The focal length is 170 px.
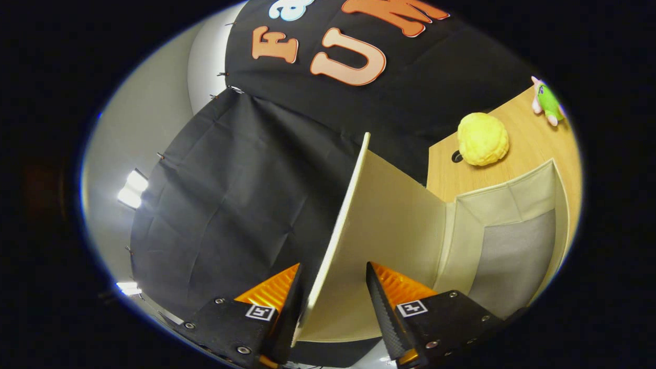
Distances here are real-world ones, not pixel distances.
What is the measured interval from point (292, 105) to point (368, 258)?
104.6 centimetres

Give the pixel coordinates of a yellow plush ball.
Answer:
(483, 138)

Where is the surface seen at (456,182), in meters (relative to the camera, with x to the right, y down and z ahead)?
(0.395, -0.013, 0.421)

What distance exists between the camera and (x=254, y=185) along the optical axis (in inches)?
32.61

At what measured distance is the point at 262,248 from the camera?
744 millimetres

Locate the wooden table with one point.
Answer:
(522, 128)

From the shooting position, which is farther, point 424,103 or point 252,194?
point 252,194

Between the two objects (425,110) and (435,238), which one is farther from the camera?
(425,110)

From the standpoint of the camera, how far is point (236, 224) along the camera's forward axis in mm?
767

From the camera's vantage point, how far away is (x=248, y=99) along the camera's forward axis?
3.132 feet

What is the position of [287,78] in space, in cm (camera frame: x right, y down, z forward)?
(-22.6, -66.4, 74.2)

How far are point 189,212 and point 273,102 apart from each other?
0.933 meters

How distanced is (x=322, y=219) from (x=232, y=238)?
0.486 metres

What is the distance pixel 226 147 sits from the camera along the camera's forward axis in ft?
2.894

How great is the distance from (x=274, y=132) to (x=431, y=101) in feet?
2.686

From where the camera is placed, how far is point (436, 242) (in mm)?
189

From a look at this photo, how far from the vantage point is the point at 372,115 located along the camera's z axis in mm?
774

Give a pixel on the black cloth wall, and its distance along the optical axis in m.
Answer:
[229, 207], 0.795 m

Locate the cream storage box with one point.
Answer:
(517, 207)

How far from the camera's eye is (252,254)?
0.729m

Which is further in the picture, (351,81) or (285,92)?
(285,92)
